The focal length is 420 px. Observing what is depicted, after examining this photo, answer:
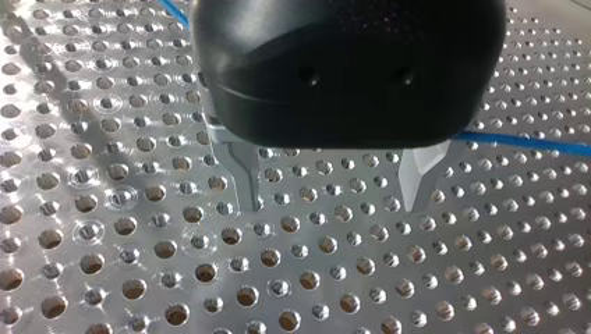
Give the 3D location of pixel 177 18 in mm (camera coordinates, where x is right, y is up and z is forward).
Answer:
(-75, 99, 261)

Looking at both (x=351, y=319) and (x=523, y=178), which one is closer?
(x=351, y=319)

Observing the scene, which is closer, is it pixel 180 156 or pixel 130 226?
pixel 130 226

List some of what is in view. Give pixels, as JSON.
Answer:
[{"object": "cable", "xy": [515, 142]}]

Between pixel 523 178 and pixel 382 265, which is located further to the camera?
pixel 523 178

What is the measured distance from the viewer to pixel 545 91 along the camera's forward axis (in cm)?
30.7

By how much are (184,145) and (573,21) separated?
0.36 meters

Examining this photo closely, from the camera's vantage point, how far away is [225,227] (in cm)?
19.3

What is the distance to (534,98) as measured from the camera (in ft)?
0.98

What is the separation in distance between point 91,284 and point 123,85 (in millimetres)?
108

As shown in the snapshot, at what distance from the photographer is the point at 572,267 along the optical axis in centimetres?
22.5

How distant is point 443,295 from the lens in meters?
0.20

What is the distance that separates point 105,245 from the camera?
0.18 metres

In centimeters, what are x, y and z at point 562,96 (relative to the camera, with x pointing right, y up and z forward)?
(19.0, 6.1, 30.9)

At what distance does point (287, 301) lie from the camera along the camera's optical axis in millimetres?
181

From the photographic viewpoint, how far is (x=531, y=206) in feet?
0.79

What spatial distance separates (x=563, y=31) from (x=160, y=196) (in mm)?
360

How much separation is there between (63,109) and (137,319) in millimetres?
112
